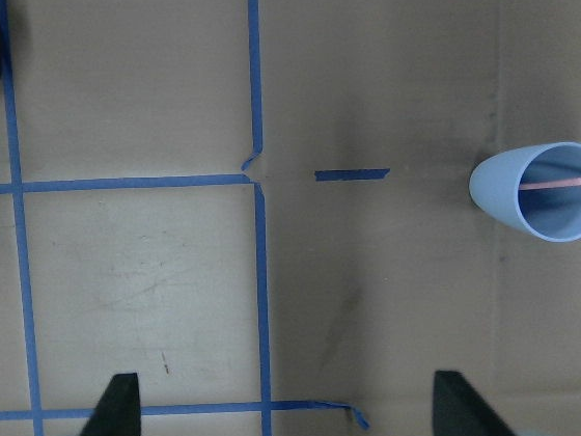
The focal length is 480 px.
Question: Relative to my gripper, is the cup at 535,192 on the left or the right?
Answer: right

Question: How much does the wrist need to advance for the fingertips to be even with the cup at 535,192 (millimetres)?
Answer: 305

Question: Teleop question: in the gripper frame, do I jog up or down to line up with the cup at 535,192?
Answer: up

